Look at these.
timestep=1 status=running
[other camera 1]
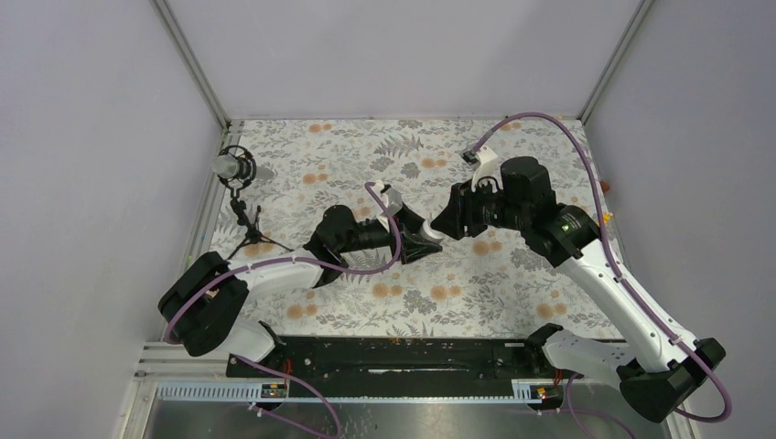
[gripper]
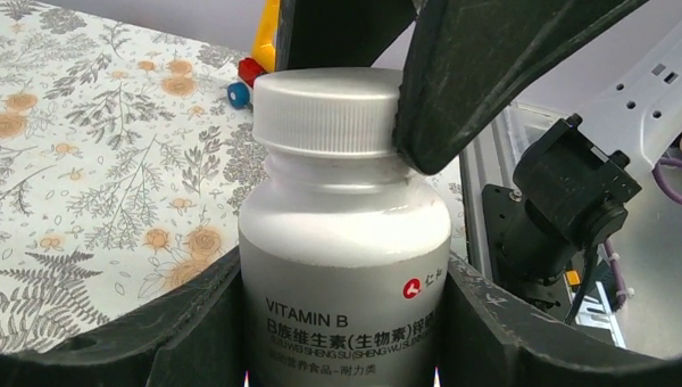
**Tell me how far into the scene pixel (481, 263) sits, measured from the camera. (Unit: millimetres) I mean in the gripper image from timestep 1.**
471 millimeters.

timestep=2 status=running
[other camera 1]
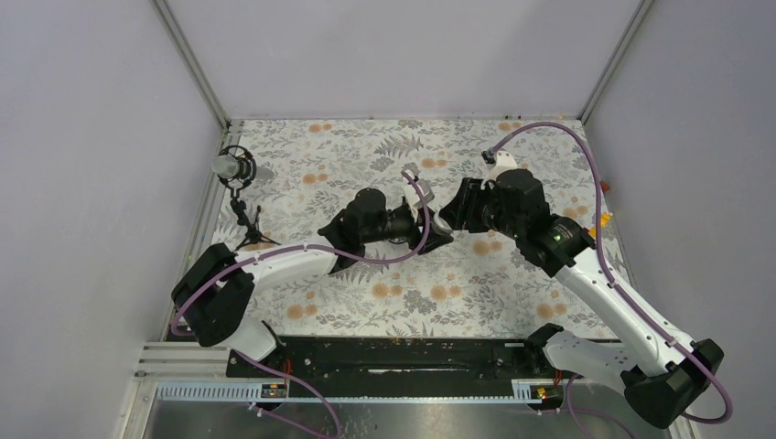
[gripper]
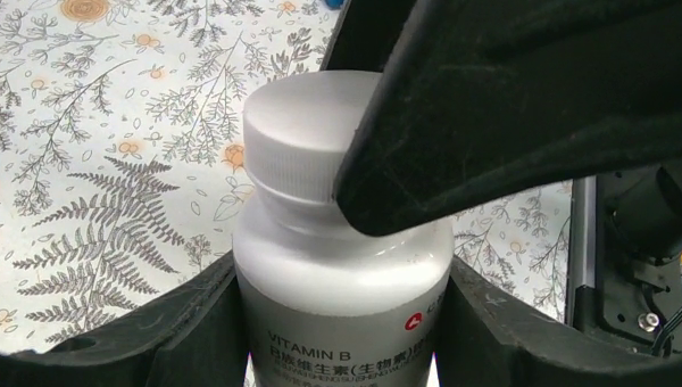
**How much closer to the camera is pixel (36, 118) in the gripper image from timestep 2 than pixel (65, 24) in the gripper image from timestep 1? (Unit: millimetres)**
251 millimeters.

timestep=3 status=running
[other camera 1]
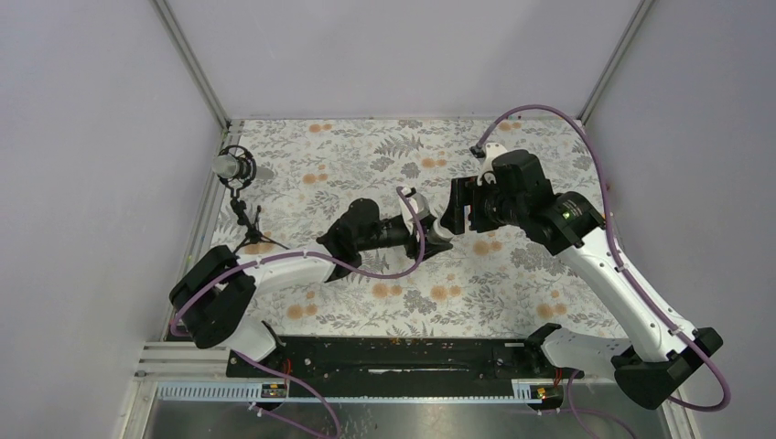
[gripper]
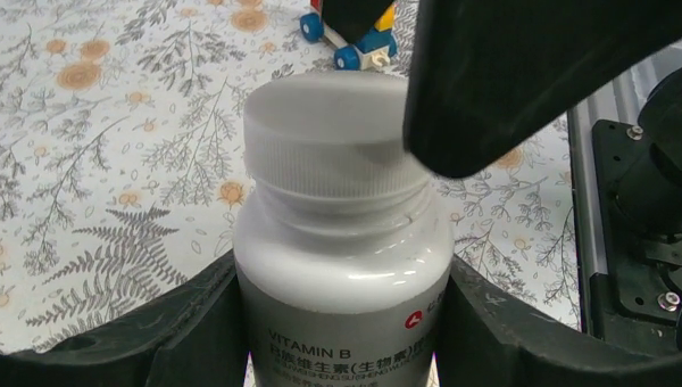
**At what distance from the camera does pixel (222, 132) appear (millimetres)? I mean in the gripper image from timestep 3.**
439 millimeters.

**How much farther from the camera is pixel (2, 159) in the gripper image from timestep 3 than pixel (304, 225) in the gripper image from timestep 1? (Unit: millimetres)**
308 millimeters.

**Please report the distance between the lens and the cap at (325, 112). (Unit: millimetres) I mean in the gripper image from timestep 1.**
92 millimeters.

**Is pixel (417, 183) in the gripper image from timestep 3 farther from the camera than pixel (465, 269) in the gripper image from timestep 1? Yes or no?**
No.

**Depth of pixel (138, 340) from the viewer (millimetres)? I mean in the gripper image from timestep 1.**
77 millimeters.

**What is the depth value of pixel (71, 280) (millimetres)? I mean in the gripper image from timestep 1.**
375 millimeters.

